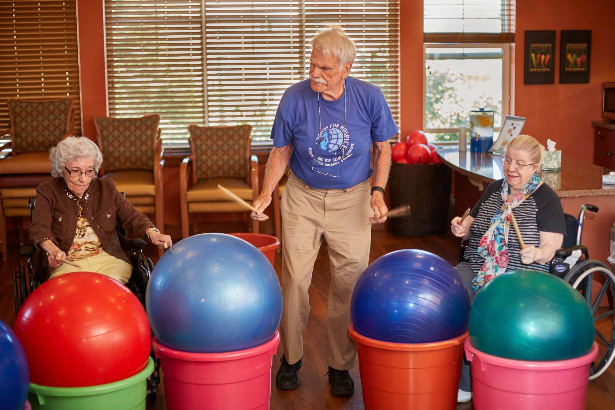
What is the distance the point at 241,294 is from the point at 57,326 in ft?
1.88

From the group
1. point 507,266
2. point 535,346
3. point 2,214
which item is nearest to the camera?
point 535,346

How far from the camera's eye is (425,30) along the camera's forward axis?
262 inches

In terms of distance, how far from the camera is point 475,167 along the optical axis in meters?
4.89

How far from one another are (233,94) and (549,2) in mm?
3108

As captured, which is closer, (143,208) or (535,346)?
(535,346)

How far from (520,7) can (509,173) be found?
4.23m

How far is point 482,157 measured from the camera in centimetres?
549

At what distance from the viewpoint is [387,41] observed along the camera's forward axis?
661 centimetres

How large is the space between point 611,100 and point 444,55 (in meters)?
1.60

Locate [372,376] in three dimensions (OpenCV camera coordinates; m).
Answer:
(0.24, 0.62, 2.56)

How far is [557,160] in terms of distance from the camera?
4494mm

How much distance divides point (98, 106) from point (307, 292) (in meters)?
4.12

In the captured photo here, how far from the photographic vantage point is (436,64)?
6790mm

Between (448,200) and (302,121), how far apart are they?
3640 millimetres

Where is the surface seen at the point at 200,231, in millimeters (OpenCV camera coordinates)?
(-994, 243, 6562)

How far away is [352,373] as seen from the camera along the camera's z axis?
130 inches

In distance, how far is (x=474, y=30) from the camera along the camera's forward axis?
22.1ft

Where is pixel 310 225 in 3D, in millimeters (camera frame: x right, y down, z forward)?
(11, 87, 2992)

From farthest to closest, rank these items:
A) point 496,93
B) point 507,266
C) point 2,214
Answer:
point 496,93 → point 2,214 → point 507,266

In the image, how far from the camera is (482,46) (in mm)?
6802

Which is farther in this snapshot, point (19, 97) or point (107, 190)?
point (19, 97)

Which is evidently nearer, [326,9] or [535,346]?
[535,346]
